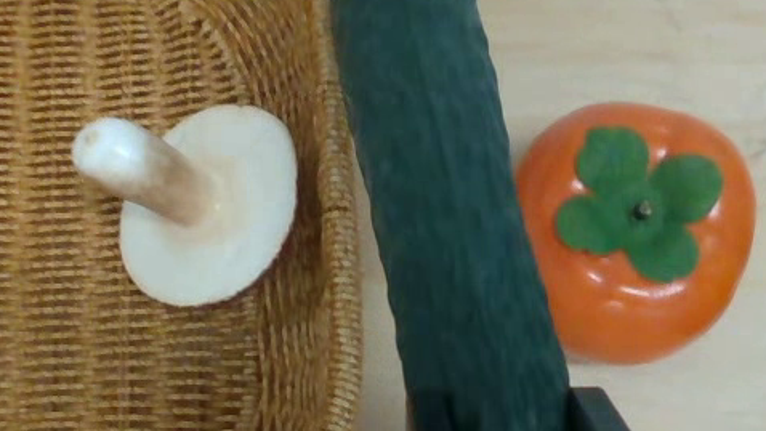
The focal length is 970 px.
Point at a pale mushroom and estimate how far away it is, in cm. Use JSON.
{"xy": [193, 199], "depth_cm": 32.5}
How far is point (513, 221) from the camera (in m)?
0.194
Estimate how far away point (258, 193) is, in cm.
33.1
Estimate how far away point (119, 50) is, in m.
0.400
